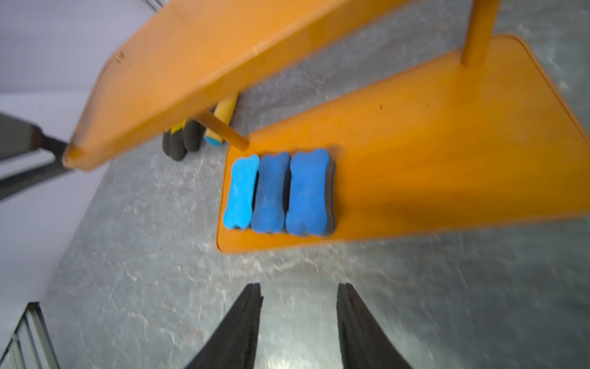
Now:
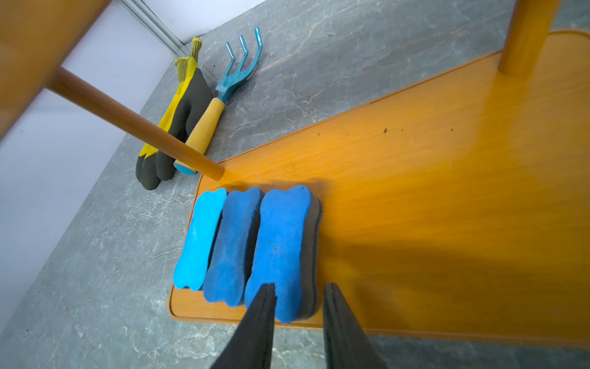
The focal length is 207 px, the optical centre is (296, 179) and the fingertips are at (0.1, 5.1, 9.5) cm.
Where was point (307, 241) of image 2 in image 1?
[327, 185]
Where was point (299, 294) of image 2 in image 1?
[325, 218]
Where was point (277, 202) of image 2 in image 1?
[304, 161]
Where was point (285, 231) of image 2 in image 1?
[311, 179]
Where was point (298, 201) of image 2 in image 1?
[319, 159]
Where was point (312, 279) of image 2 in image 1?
[331, 211]
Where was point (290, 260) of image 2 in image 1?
[317, 197]
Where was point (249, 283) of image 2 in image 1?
[288, 216]
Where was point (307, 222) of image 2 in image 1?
[327, 173]
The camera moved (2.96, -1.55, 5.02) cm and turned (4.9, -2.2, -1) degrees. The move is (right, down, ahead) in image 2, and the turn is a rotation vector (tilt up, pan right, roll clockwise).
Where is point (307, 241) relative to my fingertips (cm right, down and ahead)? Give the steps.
Same point in image 1: (327, 185)
Lens distortion: small, but non-square pixels can throw off triangulation
Depth ≈ 11.9 cm
Right of the camera ≈ 0.7 cm
Down from the camera ≈ 3.3 cm
Offset = (right, down, depth) - fingertips = (0.7, 3.3, 11.9) - (0.1, 5.1, 9.5) = (0.6, -1.8, 2.4) cm
Would the fingertips close on that exact spot? no
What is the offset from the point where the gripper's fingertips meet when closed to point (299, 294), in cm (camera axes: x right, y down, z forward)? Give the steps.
Same point in image 1: (325, 218)
Lens distortion: small
Corrected for the turn = (325, 218) rotated by (-4.9, 2.2, 1) degrees = (333, 238)
Parallax in y = 238 - 294 = -56 px
Pixels from centre = 238 - 179 = 59 px
Depth = (focal length * move down - pixels from centre * move ahead) / parallax = (207 * (-1.55) - 59 * 5.02) / (-56) = (-320.85 - 296.18) / (-56) = -617.03 / (-56) = 11.0 cm
Right of the camera ≈ 0.2 cm
Down from the camera ≈ 5.7 cm
Offset = (right, down, depth) - fingertips = (0.2, 5.7, 11.0) - (0.1, 5.1, 9.5) = (0.1, 0.6, 1.5) cm
Would the fingertips close on that exact spot? maybe
